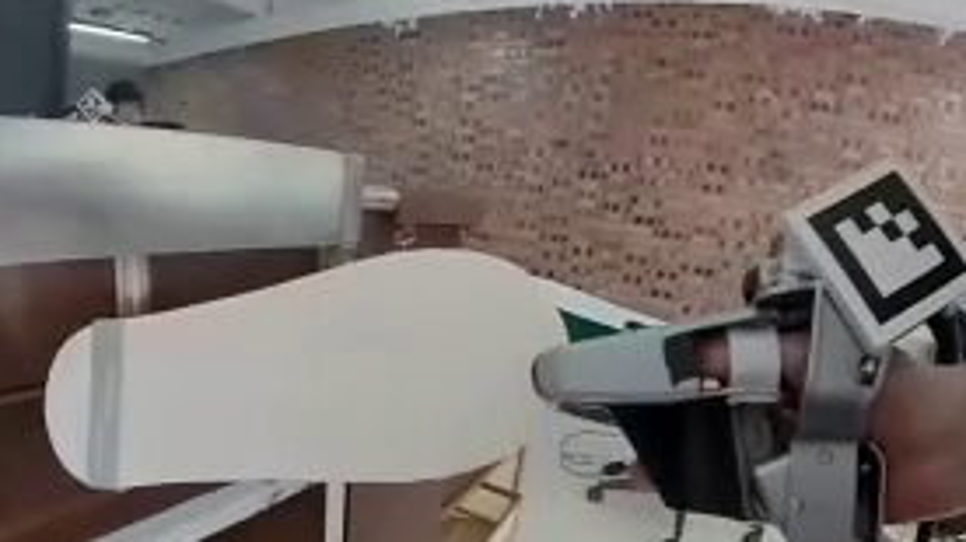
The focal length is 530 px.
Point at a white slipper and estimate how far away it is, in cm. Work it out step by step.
Position in the image: (386, 368)
Endpoints: (302, 280), (307, 479)
Span in pixels = √((307 − 302)² + (479 − 280)²) = 199 px
Physical span ≈ 9.9 cm
Distance from the camera = focal length × physical span ÷ span in pixels = 530 × 9.9 ÷ 199 = 26.4 cm
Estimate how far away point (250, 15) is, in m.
4.518
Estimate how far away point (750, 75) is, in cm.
254.8
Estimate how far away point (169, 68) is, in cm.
535.4
